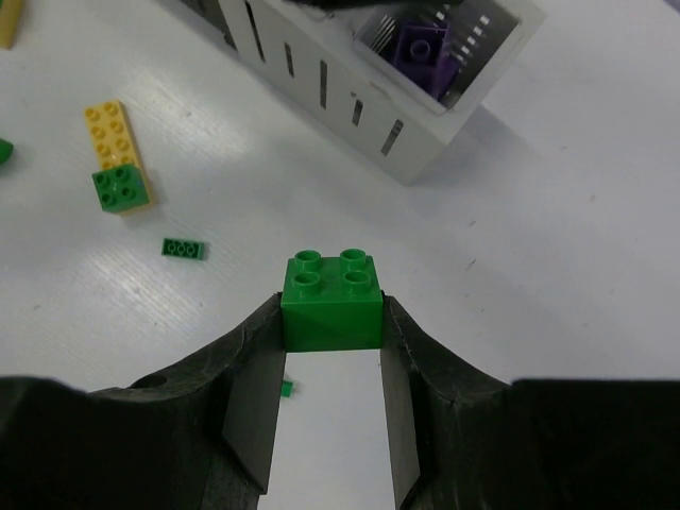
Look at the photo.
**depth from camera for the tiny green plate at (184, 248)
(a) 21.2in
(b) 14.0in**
b

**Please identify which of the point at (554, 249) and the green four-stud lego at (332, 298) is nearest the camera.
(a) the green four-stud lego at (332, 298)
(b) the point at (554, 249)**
a

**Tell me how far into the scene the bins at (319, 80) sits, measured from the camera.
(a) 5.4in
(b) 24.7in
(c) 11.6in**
c

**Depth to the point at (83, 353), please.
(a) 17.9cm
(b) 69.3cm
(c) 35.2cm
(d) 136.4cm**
c

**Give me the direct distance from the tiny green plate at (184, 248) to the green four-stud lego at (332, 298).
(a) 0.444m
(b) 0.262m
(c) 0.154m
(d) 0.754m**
b

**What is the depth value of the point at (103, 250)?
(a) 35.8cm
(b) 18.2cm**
a

